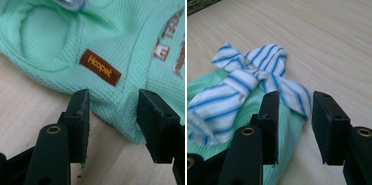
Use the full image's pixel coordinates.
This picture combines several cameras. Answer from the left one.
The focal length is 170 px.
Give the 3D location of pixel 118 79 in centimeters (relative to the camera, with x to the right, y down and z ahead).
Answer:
(1.5, -0.8, 9.7)

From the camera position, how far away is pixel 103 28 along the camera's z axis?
13.8 cm

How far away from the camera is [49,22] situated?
143 mm

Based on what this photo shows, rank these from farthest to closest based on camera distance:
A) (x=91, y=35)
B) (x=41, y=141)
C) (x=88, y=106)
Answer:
(x=91, y=35) > (x=88, y=106) > (x=41, y=141)

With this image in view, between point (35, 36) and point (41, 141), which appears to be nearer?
point (41, 141)

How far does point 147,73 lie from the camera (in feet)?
0.35

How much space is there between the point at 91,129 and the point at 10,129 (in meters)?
0.06

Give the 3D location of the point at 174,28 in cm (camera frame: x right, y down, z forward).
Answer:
(7.0, -5.4, 14.0)

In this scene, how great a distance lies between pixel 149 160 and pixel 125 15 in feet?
0.38

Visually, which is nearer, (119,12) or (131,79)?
(131,79)

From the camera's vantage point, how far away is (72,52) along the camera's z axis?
12.6cm

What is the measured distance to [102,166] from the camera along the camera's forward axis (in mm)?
109

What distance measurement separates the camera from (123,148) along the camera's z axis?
4.46 inches

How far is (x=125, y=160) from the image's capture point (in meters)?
0.11

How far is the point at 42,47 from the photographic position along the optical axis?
13.7 centimetres

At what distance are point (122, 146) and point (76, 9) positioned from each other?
0.357 ft

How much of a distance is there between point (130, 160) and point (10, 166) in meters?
0.08
